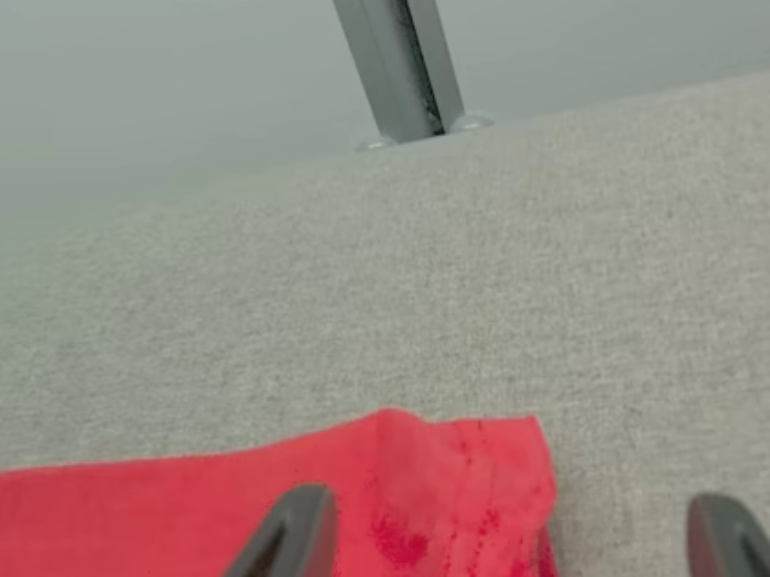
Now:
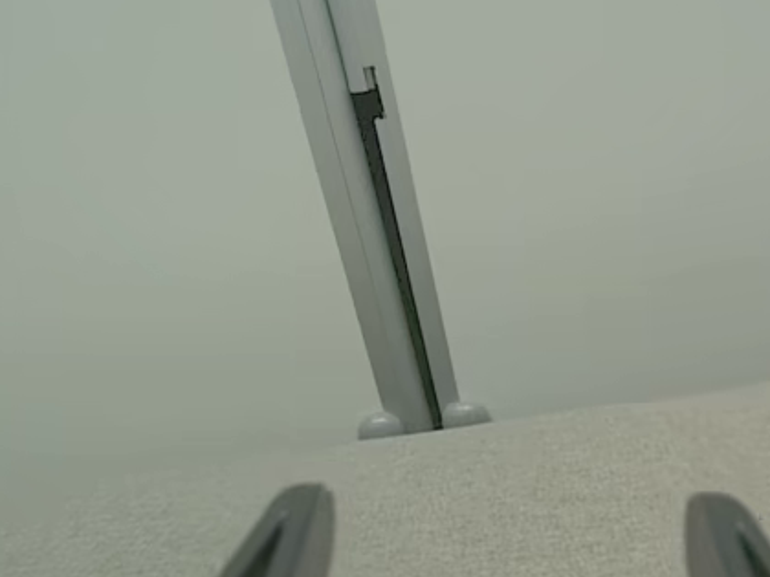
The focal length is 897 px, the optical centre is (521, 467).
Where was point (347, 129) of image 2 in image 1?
out of view
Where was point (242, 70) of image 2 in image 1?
out of view
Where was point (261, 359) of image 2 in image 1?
[232, 77]
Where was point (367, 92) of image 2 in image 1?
out of view
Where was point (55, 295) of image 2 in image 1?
out of view
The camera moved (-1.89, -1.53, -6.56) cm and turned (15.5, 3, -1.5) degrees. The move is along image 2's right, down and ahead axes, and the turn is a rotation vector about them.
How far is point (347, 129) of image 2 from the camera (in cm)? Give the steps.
In image 1: out of view, so can't triangulate
Depth ≈ 63.8 cm
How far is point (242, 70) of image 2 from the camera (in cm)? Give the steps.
In image 1: out of view, so can't triangulate
Depth ≈ 61.3 cm
